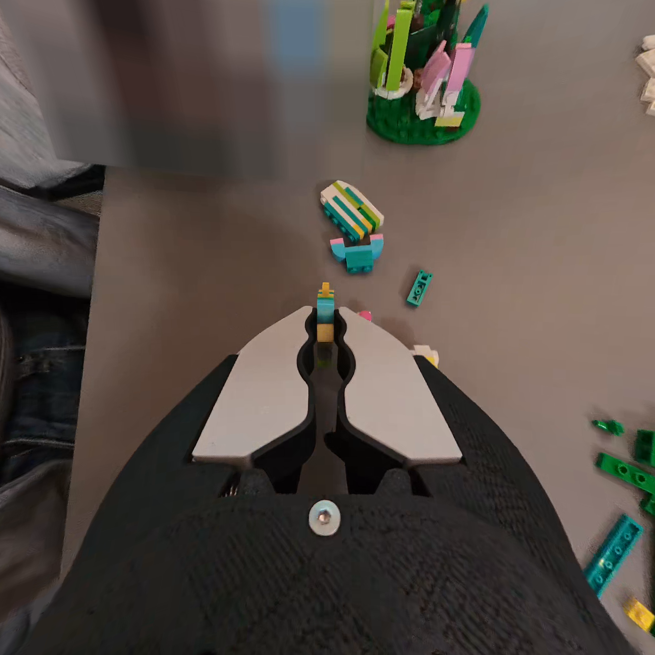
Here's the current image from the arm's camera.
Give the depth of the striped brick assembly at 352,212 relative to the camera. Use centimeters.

Roughly 17.2 centimeters from the viewpoint.

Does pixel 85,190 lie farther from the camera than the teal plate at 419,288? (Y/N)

Y

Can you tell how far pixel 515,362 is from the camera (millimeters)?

About 154 millimeters from the camera.

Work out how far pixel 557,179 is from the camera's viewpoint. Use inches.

I'd say 7.0 inches.

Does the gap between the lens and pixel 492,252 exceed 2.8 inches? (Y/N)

Y

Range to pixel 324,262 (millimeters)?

About 175 millimeters.

